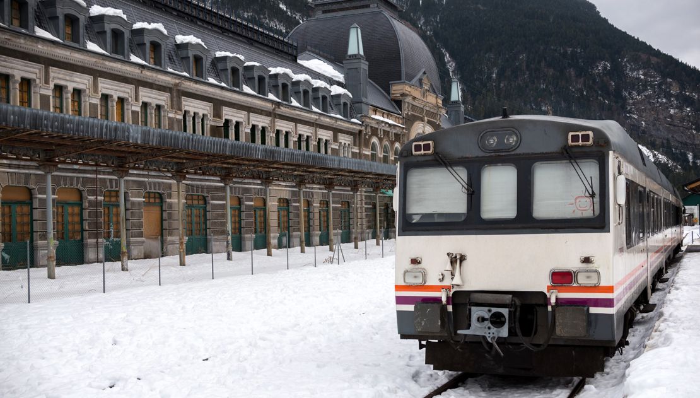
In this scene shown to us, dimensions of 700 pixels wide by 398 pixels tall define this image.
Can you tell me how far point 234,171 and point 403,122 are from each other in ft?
94.5

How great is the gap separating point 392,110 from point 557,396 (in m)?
45.6

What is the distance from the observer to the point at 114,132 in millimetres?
18531

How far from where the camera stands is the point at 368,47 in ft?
188

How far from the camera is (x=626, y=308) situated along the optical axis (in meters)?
9.44

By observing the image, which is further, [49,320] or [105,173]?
[105,173]

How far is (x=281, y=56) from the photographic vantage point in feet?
145

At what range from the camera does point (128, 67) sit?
28281mm

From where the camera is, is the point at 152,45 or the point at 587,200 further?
the point at 152,45

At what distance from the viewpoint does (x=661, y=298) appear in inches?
671

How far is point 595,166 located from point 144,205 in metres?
24.7

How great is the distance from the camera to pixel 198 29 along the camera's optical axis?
3638 centimetres

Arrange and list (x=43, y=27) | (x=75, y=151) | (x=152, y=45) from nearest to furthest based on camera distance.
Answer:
(x=75, y=151), (x=43, y=27), (x=152, y=45)

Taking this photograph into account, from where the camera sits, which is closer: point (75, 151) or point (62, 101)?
point (75, 151)

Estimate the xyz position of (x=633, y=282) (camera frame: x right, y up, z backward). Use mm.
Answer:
(4015, -1188, -10133)

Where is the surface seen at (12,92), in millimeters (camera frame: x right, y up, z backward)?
(-11240, 3547, -23812)

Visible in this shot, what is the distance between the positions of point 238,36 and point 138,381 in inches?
1386

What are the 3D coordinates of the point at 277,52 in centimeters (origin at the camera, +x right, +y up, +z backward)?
(-460, 928, -4519)

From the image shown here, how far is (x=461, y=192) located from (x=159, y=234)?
78.7 ft

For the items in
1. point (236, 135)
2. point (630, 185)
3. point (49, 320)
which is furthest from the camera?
point (236, 135)

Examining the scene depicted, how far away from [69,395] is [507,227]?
19.8 feet

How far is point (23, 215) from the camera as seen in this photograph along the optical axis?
24.6m

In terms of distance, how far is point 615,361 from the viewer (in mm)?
10484
